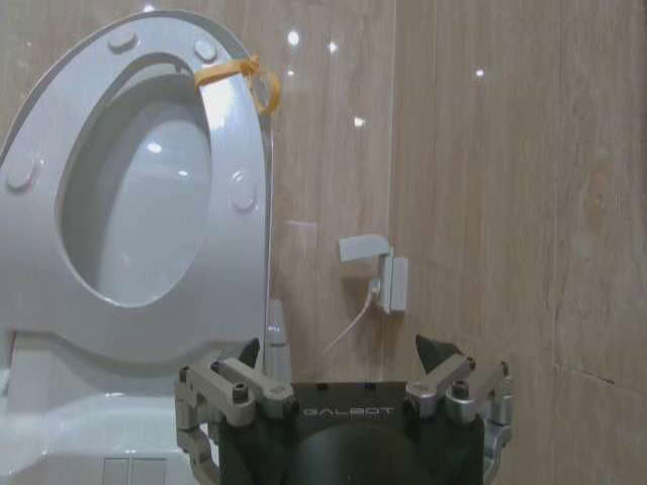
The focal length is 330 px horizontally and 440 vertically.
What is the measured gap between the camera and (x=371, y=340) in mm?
722

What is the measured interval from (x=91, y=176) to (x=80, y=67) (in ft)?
0.417

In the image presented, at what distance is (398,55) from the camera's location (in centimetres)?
77.2

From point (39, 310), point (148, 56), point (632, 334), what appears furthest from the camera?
point (148, 56)

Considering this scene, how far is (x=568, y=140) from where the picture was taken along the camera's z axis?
0.897 feet

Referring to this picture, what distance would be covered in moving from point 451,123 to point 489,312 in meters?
0.230

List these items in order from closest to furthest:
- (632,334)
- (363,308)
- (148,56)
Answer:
1. (632,334)
2. (148,56)
3. (363,308)

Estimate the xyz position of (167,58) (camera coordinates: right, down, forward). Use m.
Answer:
(-0.252, -0.230, 0.510)

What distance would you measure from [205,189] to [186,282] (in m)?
0.151

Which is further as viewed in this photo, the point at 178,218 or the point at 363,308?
the point at 363,308

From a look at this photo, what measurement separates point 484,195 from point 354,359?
419 mm

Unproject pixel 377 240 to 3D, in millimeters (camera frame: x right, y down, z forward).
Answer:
(112, -15, 702)

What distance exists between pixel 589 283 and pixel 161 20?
62.3 cm

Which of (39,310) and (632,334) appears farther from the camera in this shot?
(39,310)

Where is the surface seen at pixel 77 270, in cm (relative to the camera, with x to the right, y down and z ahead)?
(-35.0, 2.1, 45.2)

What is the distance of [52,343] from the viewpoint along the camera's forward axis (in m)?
0.431

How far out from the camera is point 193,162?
534 millimetres

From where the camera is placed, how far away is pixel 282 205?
0.749 meters

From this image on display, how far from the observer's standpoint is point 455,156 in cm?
46.6

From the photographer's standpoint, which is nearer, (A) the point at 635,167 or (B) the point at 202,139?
(A) the point at 635,167

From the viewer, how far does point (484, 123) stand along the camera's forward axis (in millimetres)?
399

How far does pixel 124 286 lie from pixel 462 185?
19.86 inches

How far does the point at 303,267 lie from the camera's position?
0.733m
